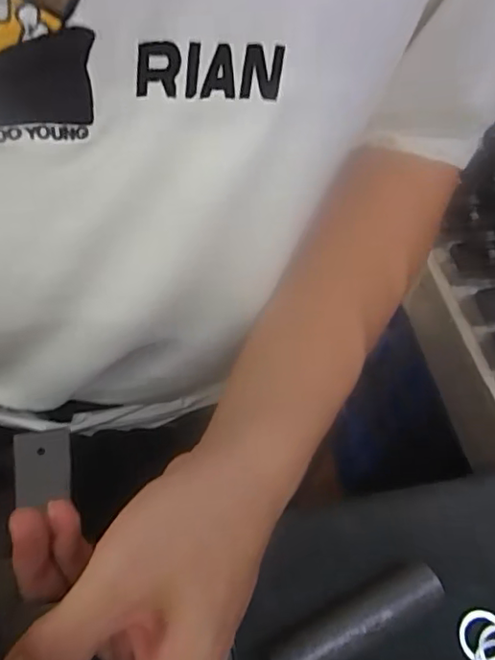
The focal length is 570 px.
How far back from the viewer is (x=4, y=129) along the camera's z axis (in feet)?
0.653

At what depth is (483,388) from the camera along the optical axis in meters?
0.515

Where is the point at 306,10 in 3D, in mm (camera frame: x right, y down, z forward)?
(20, -110, 206)

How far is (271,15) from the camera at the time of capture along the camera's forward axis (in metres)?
0.203

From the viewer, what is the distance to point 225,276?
294 mm

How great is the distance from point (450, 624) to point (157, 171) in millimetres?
270

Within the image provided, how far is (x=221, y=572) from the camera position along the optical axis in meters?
0.204

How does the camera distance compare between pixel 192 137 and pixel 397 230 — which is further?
pixel 397 230

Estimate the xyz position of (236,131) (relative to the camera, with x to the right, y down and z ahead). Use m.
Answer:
(-0.004, -0.075, 0.224)

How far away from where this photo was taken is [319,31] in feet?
0.697

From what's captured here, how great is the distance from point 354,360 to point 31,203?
16.1 cm

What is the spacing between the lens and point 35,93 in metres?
0.194

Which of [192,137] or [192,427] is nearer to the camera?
[192,137]

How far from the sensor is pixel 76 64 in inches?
7.52

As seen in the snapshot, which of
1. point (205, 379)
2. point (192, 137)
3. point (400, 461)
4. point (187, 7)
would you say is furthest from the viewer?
point (400, 461)

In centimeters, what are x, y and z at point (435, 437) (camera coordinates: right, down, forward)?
(19.2, 11.1, 58.1)

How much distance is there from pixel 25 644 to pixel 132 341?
0.565 feet

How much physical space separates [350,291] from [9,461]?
304 millimetres

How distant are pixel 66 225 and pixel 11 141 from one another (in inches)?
1.86

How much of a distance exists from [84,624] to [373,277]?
214 mm

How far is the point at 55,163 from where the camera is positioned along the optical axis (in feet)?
0.706

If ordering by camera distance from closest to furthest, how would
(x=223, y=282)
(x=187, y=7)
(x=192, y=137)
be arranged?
1. (x=187, y=7)
2. (x=192, y=137)
3. (x=223, y=282)

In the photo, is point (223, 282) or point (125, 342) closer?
point (223, 282)
